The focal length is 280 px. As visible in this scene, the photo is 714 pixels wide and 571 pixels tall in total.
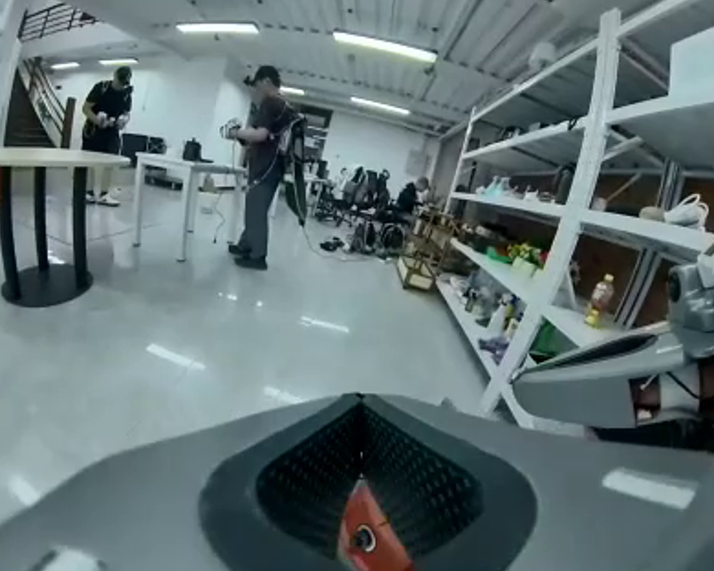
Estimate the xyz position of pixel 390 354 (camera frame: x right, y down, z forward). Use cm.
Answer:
(19.2, 39.4, 156.3)

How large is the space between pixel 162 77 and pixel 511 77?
6.109 m

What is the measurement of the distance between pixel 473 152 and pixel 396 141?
10.544 feet

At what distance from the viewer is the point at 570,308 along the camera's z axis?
3.492ft

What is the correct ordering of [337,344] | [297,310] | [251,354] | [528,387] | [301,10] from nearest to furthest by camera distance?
[528,387]
[251,354]
[337,344]
[297,310]
[301,10]

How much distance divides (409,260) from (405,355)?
1.634 metres

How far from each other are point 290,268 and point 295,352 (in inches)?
47.16

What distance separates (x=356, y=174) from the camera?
194.61 inches

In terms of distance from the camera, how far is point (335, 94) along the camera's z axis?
474.2cm

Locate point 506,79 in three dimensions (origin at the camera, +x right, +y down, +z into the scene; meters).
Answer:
(2.135, -2.900, 3.041)

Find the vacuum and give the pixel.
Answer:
[365,531]

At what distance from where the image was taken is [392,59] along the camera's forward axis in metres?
3.399

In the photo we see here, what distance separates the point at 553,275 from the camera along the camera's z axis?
101.6 cm

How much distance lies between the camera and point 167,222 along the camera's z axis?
8.757 ft

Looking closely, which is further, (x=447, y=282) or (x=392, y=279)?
(x=392, y=279)

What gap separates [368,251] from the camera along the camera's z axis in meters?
3.584

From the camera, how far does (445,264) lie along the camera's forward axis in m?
2.757

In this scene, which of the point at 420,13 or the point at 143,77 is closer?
the point at 420,13
